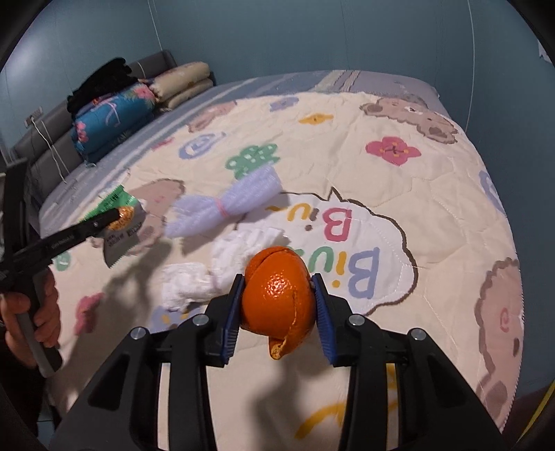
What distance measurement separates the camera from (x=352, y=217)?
21.8cm

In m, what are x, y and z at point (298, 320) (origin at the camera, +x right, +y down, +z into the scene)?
(0.009, 0.044, 0.091)

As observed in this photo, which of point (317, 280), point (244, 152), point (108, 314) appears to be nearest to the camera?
point (317, 280)

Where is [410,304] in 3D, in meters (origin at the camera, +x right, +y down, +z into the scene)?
(0.108, 0.064, 0.142)

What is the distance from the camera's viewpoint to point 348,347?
0.216ft

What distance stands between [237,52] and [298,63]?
1.795ft

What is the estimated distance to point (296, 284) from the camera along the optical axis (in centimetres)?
9.7

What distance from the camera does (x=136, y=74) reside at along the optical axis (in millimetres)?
1277

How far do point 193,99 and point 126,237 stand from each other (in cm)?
156.6

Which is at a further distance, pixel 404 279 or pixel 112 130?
pixel 112 130

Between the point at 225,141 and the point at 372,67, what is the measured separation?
126.5 cm

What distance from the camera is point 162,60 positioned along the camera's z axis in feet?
4.79

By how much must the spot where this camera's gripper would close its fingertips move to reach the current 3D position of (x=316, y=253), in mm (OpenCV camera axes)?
(35, -10, 71)

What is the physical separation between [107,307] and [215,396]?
0.20 meters

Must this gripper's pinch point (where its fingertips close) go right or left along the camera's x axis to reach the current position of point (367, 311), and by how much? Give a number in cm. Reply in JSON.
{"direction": "right", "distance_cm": 7.0}

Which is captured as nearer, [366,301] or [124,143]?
[366,301]

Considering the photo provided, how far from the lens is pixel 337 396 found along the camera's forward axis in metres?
0.11

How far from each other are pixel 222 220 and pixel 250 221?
0.04 meters

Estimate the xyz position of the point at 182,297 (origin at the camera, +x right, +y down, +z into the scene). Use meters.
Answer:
(-0.096, 0.072, 0.189)

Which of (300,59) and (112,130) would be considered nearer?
(112,130)

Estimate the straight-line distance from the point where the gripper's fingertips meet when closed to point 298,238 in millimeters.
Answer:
92

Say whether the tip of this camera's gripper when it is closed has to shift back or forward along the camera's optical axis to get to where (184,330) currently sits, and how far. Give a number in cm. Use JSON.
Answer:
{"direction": "back", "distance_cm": 6.0}

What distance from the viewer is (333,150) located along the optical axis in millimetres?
307

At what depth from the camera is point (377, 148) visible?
0.939ft

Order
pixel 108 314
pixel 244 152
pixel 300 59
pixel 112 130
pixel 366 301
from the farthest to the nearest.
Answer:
pixel 300 59 → pixel 112 130 → pixel 244 152 → pixel 108 314 → pixel 366 301

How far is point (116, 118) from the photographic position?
0.91m

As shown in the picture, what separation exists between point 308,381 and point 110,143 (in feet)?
5.07
